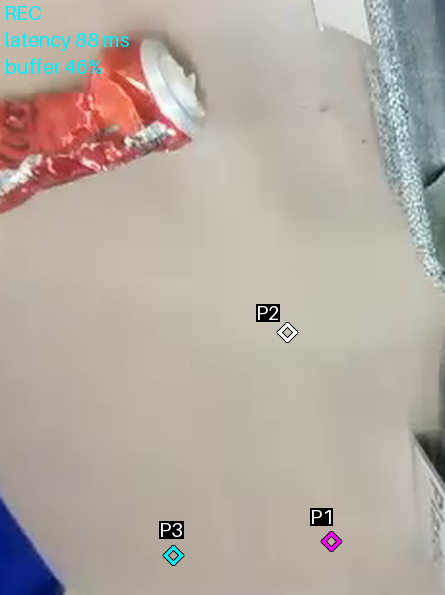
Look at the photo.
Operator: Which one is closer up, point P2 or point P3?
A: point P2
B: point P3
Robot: A
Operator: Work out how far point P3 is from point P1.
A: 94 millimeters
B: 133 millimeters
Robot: B
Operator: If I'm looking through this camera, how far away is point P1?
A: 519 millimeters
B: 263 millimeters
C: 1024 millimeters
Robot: A
